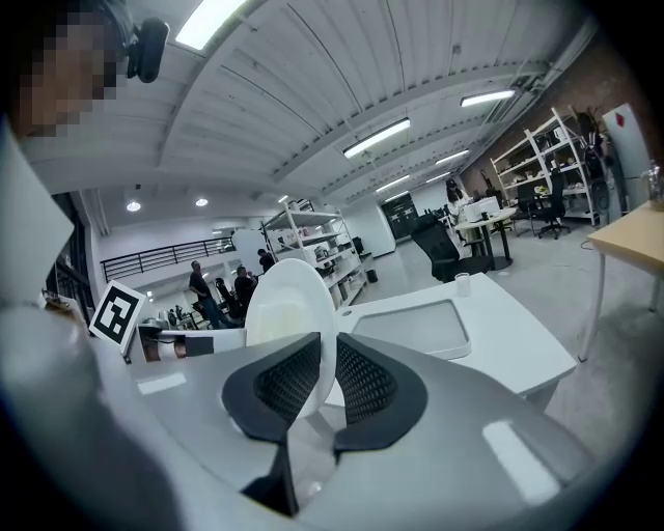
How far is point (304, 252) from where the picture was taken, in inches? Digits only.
76.9
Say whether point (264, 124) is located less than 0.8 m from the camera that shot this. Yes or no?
No
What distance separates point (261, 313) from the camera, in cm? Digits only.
15.1
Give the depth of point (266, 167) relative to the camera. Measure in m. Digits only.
2.244
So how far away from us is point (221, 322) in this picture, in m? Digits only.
2.756
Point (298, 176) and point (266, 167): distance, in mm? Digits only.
860
